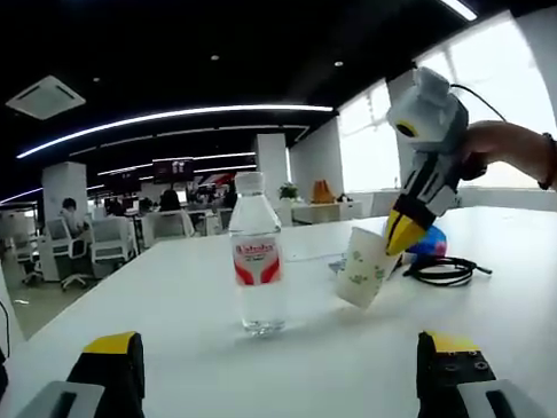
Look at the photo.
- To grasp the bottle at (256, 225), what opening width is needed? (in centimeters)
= 4.8
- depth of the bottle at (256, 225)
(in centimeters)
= 23.8
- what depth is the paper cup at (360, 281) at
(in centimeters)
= 27.8
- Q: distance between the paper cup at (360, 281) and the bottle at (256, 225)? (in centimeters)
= 14.2
